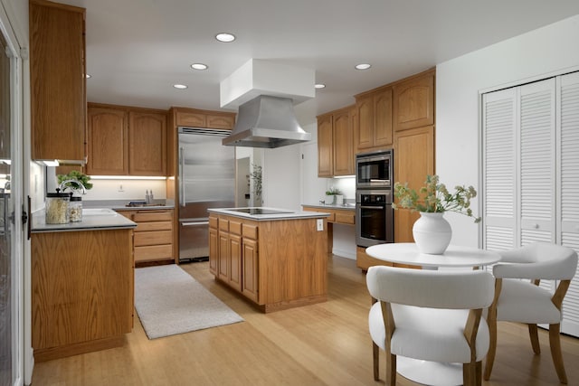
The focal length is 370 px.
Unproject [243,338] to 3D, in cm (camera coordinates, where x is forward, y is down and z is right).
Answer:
(277, 108, -34)

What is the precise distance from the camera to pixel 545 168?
293cm

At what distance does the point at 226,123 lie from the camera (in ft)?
19.7

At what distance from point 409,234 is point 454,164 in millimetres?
919

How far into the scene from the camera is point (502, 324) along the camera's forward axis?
3.06 m

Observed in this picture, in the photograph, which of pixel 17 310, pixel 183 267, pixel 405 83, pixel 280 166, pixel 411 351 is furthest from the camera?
pixel 280 166

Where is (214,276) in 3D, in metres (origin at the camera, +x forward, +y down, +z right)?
(4.52, 1.01, -0.91)

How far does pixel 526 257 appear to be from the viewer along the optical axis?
8.00 ft

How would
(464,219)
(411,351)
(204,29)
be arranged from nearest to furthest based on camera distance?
1. (411,351)
2. (204,29)
3. (464,219)

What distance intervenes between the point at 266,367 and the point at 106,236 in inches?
54.8

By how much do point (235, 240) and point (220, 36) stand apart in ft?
6.27

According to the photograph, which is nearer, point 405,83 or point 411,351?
point 411,351

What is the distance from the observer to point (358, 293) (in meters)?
3.95

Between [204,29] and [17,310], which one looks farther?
[204,29]

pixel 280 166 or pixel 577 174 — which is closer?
pixel 577 174

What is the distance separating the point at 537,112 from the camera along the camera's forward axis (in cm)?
298

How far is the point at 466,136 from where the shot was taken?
3.56 m

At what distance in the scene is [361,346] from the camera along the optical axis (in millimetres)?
2609

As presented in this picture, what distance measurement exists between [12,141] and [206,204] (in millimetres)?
3786

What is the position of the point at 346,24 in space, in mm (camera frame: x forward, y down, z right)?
(2898, -1312, 441)

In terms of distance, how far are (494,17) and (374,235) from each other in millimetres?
2684

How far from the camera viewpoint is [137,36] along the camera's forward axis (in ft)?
10.1

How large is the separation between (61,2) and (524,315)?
349 cm
